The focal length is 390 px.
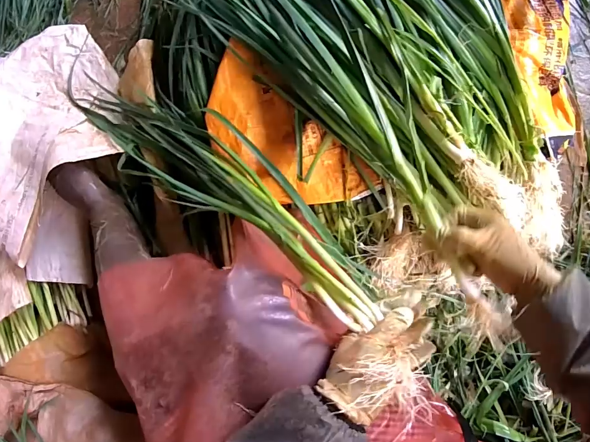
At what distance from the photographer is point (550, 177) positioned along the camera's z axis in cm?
56.0

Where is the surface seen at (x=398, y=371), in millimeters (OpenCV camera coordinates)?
(95, 143, 334)

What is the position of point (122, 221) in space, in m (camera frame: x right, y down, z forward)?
(-0.319, -0.002, 0.655)

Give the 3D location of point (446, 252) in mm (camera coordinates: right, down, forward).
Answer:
(156, 32, 374)

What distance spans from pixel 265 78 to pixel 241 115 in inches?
2.85

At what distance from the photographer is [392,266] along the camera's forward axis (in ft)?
1.910

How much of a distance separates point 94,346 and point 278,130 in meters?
0.595

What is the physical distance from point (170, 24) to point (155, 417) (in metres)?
0.731

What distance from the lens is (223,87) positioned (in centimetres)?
60.5

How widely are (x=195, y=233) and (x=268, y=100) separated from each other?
0.892 feet

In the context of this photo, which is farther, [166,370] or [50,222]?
[50,222]

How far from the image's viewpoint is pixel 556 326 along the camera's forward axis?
296 mm

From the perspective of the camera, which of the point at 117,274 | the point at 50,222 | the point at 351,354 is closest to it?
the point at 351,354

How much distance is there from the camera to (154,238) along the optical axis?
2.407 ft

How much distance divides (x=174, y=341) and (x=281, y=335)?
0.380 ft

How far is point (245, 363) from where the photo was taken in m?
0.361

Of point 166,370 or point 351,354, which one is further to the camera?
point 166,370

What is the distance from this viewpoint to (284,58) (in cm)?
56.1

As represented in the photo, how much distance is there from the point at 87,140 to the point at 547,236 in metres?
0.936

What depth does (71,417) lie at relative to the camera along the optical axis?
62.1cm

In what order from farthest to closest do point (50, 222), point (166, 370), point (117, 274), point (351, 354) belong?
point (50, 222) → point (117, 274) → point (166, 370) → point (351, 354)

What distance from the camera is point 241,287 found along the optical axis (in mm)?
393

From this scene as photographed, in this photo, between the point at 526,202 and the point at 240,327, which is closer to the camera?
the point at 240,327
